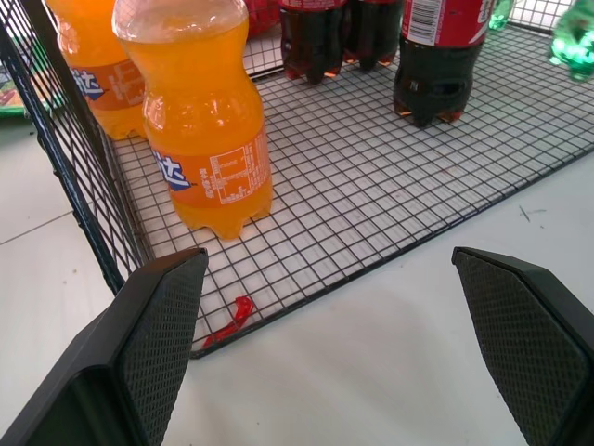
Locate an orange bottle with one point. 200,138
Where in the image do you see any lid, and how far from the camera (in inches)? I don't see any lid in this image.
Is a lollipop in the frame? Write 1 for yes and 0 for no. 0
